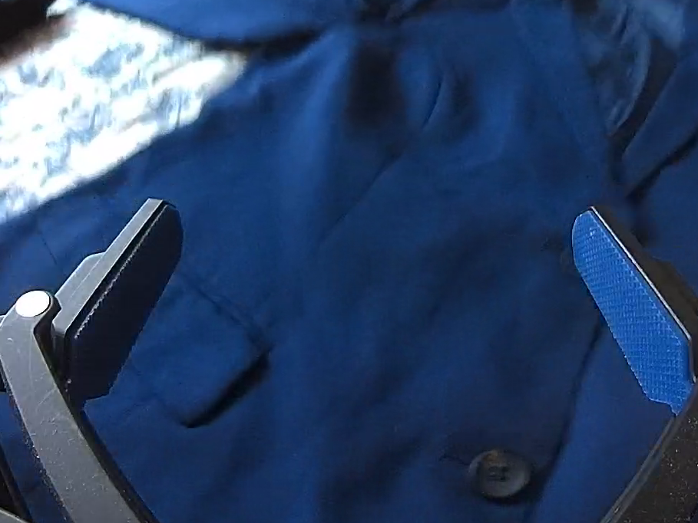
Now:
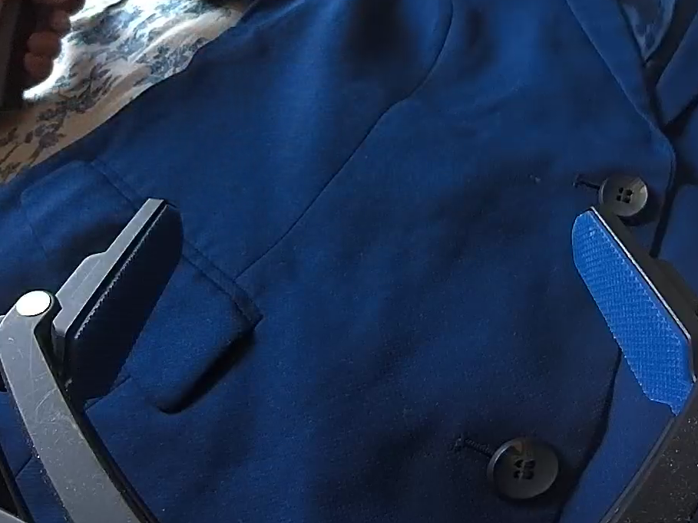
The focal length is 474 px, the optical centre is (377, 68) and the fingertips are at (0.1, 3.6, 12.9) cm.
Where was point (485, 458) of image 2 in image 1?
[464, 465]
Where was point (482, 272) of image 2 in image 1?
[465, 314]
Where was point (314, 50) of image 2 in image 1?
[316, 108]
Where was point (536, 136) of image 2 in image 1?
[513, 198]
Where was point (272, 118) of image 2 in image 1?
[279, 170]
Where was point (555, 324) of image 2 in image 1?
[525, 358]
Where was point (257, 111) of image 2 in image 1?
[264, 163]
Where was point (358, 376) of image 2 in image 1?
[360, 397]
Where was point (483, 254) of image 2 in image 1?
[466, 300]
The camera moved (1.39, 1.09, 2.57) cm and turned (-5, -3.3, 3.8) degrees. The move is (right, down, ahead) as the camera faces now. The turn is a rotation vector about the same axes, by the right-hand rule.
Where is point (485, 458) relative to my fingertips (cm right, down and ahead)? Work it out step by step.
Same point in image 1: (464, 465)
Lens distortion: too large to triangulate
Estimated depth ≈ 8.7 cm
Right of the camera ≈ 2.7 cm
Down from the camera ≈ 9.9 cm
Offset = (right, down, depth) − fingertips = (2.7, 9.9, 8.7) − (0.1, 3.6, 12.9) = (2.6, 6.3, -4.2) cm
Between the fingers? no
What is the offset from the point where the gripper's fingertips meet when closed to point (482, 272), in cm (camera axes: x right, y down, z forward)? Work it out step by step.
Same point in image 1: (465, 314)
Lens distortion: too large to triangulate
Estimated depth ≈ 13.2 cm
Right of the camera ≈ 3.2 cm
Down from the camera ≈ 6.2 cm
Offset = (right, down, depth) − fingertips = (3.2, 6.2, 13.2) − (0.1, 3.6, 12.9) = (3.1, 2.6, 0.3) cm
Between the fingers? no
